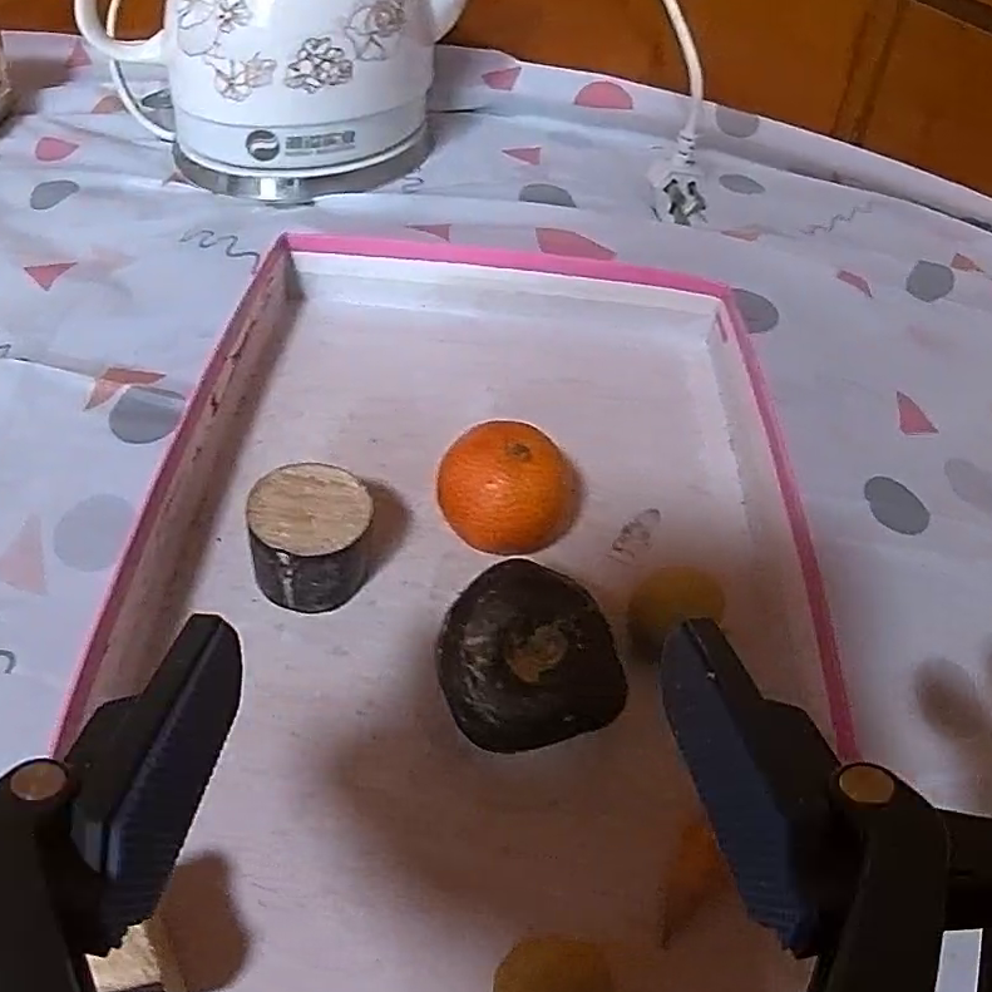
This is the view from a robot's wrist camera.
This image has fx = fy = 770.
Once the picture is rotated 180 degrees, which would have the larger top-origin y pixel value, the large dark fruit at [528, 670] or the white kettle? the white kettle
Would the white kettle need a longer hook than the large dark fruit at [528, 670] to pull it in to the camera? yes
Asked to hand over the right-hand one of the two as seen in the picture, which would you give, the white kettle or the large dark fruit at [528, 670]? the large dark fruit
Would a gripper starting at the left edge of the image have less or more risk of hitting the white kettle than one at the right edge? more
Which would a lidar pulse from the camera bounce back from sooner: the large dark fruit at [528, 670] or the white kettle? the large dark fruit
